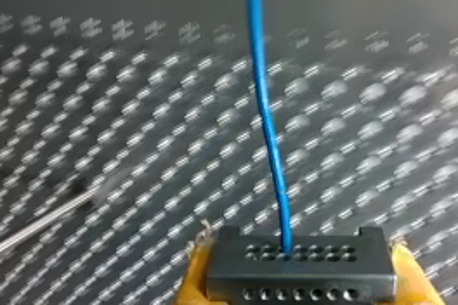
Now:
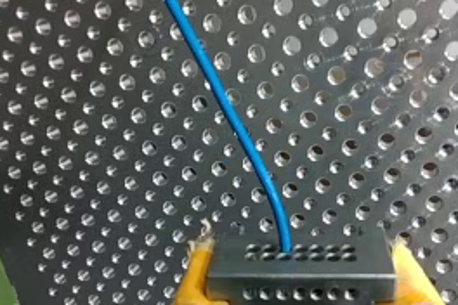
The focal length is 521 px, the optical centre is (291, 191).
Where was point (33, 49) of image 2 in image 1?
out of view
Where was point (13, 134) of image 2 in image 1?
out of view
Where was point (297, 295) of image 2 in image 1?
moved
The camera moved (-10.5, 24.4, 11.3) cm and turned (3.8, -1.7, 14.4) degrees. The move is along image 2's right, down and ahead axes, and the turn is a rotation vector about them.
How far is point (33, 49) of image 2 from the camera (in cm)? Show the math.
Match in image 1: out of view, so can't triangulate
Depth by eye ~ 30.8 cm
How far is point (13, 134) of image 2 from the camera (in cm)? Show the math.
Match in image 1: out of view, so can't triangulate
Depth by eye ~ 33.2 cm
